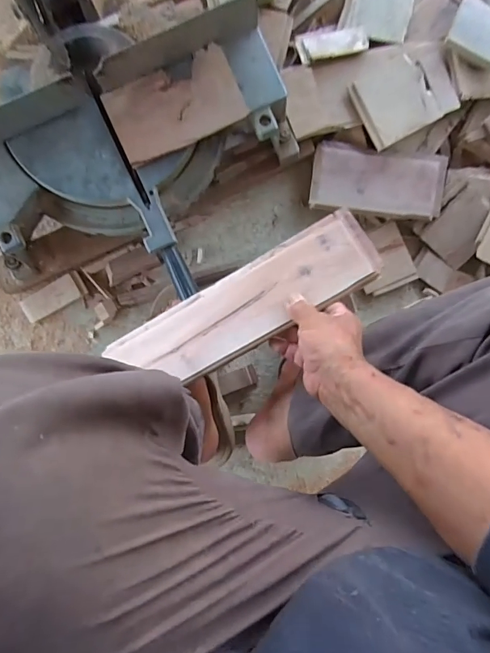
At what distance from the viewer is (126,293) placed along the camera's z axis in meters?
0.632

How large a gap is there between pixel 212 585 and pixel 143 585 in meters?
0.055

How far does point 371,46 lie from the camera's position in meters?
0.583

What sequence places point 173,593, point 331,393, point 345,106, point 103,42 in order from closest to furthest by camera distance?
point 173,593
point 331,393
point 103,42
point 345,106

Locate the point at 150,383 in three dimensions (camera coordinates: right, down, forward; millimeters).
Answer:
(-51, 31, 224)

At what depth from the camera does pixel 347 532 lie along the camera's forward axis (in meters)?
0.332

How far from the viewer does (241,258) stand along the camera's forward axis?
63.8 cm

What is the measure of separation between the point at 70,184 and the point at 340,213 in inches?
13.55

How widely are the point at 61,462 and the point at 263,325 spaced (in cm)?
33.7

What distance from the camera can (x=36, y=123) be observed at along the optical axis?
50.3 cm

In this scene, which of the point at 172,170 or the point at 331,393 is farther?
the point at 172,170

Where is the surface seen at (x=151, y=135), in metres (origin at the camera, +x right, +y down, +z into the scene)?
(-0.118, -0.241, 0.520)

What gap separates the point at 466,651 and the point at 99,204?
55.7 centimetres

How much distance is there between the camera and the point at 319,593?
242 millimetres

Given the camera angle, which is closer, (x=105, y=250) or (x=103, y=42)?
(x=103, y=42)

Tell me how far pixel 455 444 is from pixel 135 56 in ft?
1.733

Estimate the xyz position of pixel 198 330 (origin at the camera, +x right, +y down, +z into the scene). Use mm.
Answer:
(-58, 5, 517)

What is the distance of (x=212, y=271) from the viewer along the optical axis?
25.10 inches

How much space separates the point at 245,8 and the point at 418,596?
1.942 ft

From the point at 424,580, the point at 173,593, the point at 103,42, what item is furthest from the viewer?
the point at 103,42

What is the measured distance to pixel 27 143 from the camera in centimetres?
51.7

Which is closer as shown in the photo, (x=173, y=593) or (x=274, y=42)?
(x=173, y=593)

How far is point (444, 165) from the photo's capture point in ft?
1.979
